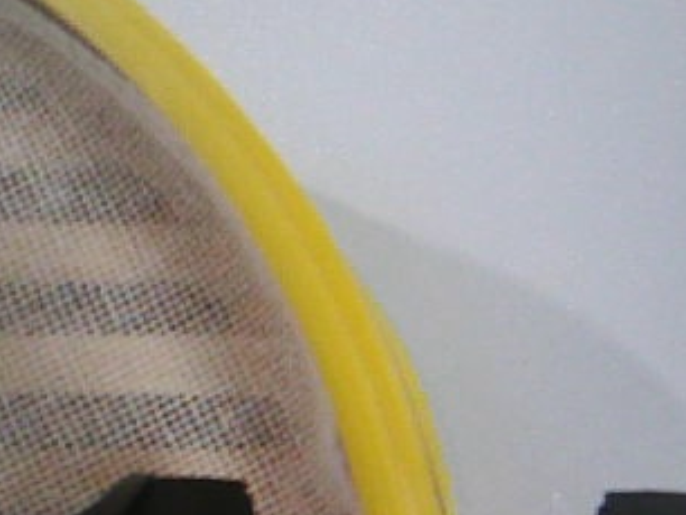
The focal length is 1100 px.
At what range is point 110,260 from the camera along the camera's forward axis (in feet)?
0.632

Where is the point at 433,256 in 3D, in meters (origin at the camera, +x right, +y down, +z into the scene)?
(0.020, 0.000, 0.236)

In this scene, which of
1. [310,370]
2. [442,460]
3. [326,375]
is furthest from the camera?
[442,460]

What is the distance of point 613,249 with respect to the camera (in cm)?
23.2

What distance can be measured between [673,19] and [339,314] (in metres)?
0.125

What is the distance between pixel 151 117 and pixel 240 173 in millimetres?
28

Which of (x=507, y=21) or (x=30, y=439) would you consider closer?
(x=30, y=439)

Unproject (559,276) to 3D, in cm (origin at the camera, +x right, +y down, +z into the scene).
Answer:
(4.6, 0.4, 23.2)

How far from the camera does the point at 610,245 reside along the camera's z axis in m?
0.232

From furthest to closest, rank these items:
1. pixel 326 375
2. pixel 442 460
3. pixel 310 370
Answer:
pixel 442 460 → pixel 310 370 → pixel 326 375

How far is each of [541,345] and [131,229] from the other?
0.090 meters

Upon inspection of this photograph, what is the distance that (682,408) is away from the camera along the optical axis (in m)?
0.224

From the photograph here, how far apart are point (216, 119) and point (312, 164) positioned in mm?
80

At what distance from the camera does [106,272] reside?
0.193m

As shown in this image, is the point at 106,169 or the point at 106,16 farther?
the point at 106,169

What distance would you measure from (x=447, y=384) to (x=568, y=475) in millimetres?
32

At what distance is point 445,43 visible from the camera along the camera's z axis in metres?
0.244

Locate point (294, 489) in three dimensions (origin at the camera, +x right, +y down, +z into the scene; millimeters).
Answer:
(-8, 38, 180)

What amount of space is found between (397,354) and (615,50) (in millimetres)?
82

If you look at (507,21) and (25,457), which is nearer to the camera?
(25,457)

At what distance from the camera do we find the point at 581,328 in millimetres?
229

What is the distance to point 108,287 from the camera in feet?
0.632

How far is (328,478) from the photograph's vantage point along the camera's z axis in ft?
0.584
